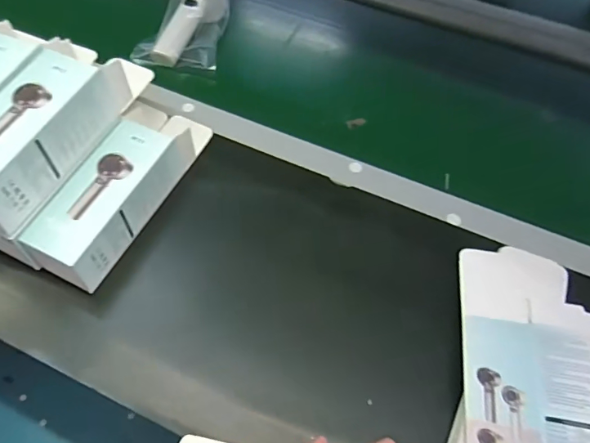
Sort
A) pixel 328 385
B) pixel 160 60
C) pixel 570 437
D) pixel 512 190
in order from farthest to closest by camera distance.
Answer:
1. pixel 512 190
2. pixel 160 60
3. pixel 328 385
4. pixel 570 437

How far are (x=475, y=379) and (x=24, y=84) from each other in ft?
1.54

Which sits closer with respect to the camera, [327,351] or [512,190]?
[327,351]

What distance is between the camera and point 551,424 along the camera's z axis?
380mm

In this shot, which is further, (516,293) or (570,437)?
(516,293)

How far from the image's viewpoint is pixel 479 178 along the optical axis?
1.60 meters

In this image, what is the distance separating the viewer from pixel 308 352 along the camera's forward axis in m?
0.46

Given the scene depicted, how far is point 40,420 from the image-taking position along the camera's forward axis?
0.99 m

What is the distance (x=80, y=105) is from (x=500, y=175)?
4.618 ft

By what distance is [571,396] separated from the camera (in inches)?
15.43

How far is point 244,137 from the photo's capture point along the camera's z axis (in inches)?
21.55

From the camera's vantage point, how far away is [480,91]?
145.8 cm

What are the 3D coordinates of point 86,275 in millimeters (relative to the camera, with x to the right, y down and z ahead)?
(-188, 48, 396)

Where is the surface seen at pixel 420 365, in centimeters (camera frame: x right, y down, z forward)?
(11.3, 13.2, 42.2)

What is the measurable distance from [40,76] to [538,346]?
50.2 centimetres

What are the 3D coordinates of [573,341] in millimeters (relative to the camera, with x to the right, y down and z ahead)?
(244, 107, 421)

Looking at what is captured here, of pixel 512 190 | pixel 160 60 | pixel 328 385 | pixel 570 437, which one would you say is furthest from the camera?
pixel 512 190

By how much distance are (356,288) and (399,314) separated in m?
0.05

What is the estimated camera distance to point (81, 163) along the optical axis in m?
0.43

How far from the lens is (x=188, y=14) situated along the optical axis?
2.009 feet

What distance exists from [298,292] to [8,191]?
0.28 m

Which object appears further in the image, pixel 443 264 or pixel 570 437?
pixel 443 264

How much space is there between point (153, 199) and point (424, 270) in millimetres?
282
